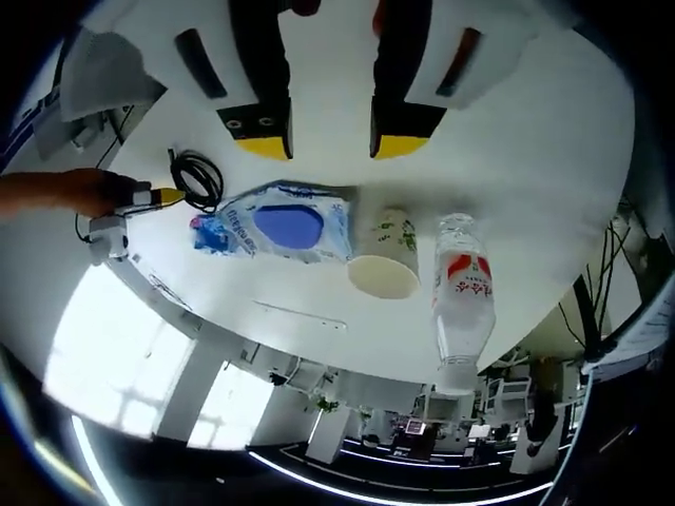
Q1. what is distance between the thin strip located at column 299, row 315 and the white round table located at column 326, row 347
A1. Approx. 25.5 cm

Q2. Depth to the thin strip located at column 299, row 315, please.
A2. Approx. 58.0 cm

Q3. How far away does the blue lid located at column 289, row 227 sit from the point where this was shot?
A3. Approx. 29.9 cm

